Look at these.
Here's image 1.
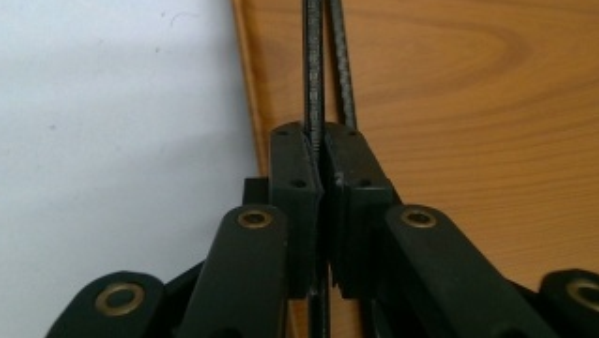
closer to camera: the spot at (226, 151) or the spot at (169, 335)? the spot at (169, 335)
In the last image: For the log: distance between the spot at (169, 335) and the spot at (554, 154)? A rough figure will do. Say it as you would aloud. fifteen centimetres
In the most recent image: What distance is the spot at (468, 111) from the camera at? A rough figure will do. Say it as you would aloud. fifteen centimetres
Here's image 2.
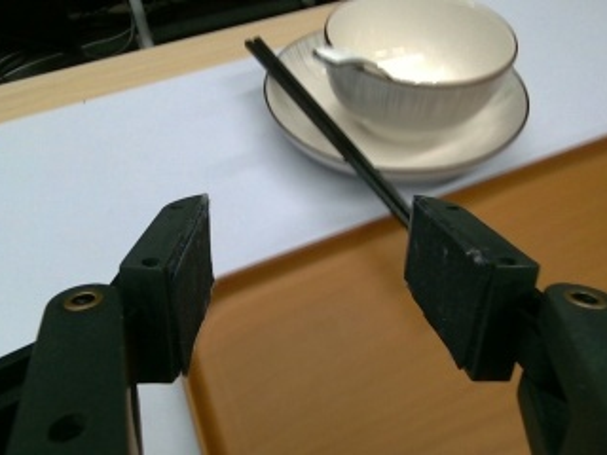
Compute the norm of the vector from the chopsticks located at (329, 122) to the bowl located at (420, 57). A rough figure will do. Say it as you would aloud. nine centimetres
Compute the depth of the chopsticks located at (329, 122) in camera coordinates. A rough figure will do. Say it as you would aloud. twenty-six centimetres
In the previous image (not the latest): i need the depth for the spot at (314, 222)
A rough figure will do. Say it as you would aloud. eight centimetres
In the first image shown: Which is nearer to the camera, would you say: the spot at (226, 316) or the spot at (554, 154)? the spot at (226, 316)
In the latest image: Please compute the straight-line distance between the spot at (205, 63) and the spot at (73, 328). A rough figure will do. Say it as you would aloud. thirty-eight centimetres
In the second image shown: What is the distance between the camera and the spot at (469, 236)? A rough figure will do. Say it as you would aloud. nine centimetres
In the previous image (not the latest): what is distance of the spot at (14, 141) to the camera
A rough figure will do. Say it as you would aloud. eleven centimetres
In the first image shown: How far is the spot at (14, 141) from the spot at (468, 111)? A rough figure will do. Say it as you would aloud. fifteen centimetres
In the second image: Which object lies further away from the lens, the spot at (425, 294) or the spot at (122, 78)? the spot at (122, 78)
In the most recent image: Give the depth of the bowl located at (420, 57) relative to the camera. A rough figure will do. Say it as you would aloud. thirty centimetres
